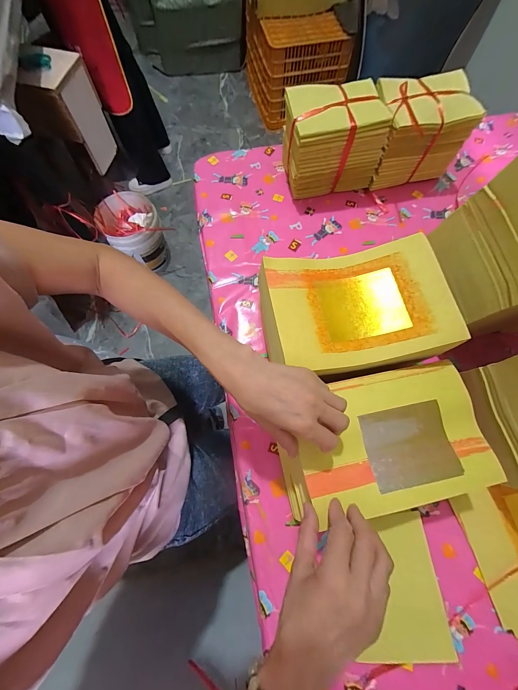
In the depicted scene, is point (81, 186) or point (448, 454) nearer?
point (448, 454)

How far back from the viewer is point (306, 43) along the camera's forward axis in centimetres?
126.3

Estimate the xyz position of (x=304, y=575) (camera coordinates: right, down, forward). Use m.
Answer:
(0.042, 0.212, 0.255)

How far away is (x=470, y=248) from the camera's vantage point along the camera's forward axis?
0.370m

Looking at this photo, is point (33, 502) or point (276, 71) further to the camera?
point (276, 71)

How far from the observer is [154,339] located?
49.86 inches

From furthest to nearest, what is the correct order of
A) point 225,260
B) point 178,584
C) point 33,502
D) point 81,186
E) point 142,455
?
point 81,186, point 178,584, point 225,260, point 142,455, point 33,502

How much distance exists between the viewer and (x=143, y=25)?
1.766 m

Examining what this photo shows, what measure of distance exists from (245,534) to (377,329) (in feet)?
1.203

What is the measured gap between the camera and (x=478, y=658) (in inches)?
13.47

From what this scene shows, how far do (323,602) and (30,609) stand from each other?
0.207 metres

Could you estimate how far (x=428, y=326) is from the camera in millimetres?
343

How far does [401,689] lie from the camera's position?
337mm

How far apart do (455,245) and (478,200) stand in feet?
0.186

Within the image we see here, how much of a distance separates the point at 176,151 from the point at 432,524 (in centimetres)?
199.9

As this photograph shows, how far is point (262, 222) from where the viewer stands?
552 millimetres

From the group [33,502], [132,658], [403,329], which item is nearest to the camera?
[33,502]

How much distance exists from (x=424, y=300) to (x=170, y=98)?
2241 millimetres

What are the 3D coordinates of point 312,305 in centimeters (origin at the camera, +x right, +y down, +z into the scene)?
(7.0, -5.1, 36.1)

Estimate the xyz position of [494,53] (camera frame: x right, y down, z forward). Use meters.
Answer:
(1.063, -1.317, 1.254)

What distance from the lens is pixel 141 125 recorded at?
1.398 meters

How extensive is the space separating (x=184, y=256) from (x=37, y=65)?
761mm

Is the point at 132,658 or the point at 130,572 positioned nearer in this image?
the point at 132,658
